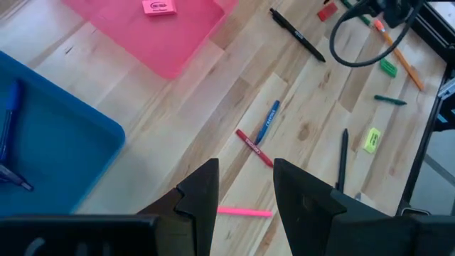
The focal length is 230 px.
**Question:** If I flick the blue bin @ x=68, y=141 sideways toward whichever left-or-right border of the image is farthest, does it go right or left?
**Answer:** Right.

**Question:** After mirroring the image top-to-bottom, on which side of the gripper, right or left, would the blue pen @ x=271, y=116 sit?
**Answer:** Right.

**Question:** If a hook dragged the blue bin @ x=68, y=141 horizontally until it reached the nearer side edge of the picture, would it move right or left?
**Answer:** Left.

